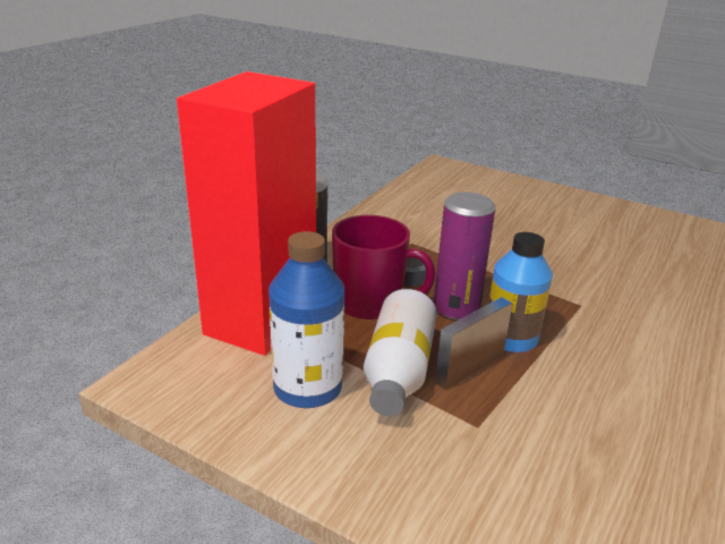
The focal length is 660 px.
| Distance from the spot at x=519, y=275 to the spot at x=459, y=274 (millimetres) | 72 mm |
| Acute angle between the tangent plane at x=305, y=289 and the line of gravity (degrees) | 33° |
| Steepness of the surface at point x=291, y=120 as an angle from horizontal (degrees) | 90° |
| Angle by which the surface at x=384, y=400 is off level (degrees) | 90° |
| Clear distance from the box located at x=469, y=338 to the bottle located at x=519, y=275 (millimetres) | 6 mm |
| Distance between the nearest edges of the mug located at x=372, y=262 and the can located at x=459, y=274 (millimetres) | 6 mm |
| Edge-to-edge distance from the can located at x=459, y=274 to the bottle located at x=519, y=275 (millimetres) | 16 mm |
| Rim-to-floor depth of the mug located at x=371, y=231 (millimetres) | 86 mm |
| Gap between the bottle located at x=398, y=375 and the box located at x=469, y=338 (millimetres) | 8 mm |
